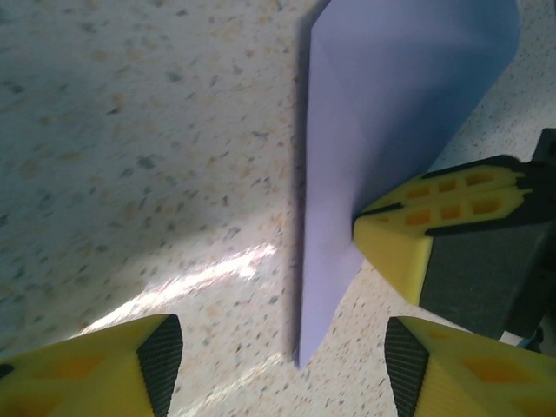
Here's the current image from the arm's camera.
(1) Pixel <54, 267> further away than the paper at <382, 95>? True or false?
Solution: False.
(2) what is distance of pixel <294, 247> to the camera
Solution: 13.9 cm.
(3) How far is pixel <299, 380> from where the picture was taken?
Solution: 15.8 cm.
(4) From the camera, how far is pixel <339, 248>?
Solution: 15.3 cm.
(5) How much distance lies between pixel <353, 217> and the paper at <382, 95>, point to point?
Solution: 5.5 cm.
